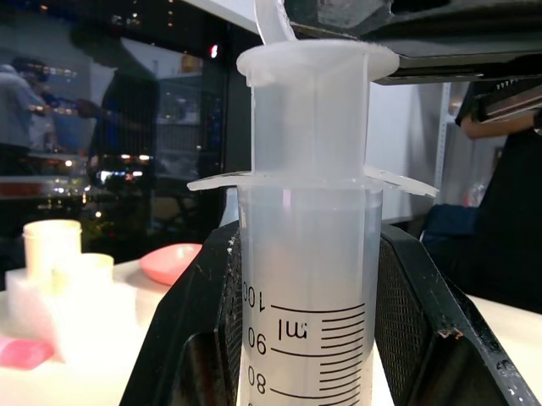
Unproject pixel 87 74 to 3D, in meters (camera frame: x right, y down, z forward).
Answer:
(-0.473, -0.334, 0.860)

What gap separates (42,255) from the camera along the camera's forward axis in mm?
399

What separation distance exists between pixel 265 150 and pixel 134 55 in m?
0.986

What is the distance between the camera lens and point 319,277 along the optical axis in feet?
0.244

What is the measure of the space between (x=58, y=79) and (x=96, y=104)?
0.332 feet

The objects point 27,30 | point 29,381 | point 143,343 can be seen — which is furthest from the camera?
point 27,30

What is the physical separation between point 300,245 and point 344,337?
0.024 meters

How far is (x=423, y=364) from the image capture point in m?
0.061

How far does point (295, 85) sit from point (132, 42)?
0.997m

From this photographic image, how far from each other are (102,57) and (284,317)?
0.997 meters

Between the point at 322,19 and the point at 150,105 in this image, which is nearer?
the point at 322,19

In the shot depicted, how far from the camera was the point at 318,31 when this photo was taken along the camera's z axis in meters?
0.073

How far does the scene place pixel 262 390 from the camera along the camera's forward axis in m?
0.084

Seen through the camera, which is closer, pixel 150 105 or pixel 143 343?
pixel 143 343

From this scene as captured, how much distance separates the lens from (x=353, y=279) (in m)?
0.076

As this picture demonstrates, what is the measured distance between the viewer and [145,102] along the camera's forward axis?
0.941 meters

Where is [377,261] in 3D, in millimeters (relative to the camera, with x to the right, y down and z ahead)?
(26, 14, 81)

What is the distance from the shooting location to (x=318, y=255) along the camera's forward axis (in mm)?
74

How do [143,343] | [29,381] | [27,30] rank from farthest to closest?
[27,30]
[29,381]
[143,343]

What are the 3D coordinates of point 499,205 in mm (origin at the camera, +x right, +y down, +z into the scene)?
(599, 5, 877)

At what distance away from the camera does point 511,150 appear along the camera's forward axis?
882 millimetres

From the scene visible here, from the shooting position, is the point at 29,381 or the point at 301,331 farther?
the point at 29,381

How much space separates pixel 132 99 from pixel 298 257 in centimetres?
97.9
